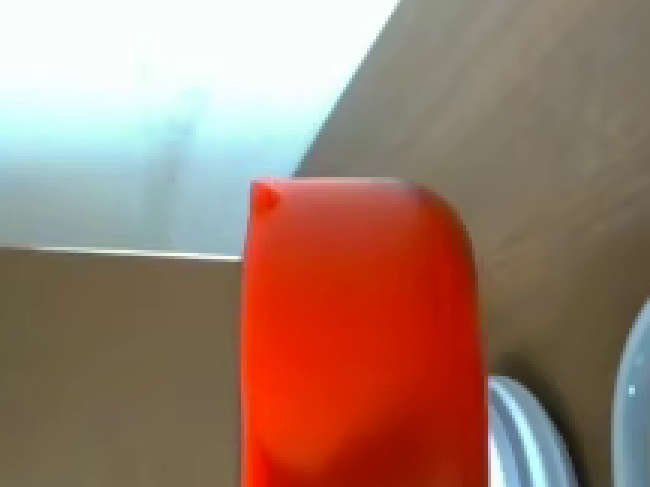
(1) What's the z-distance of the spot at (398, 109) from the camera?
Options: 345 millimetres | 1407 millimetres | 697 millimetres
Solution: 697 millimetres
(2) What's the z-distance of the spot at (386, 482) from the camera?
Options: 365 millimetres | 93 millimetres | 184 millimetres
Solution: 93 millimetres
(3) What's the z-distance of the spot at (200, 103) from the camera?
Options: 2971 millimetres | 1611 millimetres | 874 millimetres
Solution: 874 millimetres
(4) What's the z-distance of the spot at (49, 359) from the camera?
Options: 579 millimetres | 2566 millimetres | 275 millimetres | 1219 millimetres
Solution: 1219 millimetres
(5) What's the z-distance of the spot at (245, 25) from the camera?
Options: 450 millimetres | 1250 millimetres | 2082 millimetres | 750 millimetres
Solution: 750 millimetres
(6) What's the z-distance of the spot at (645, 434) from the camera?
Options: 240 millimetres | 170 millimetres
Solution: 240 millimetres
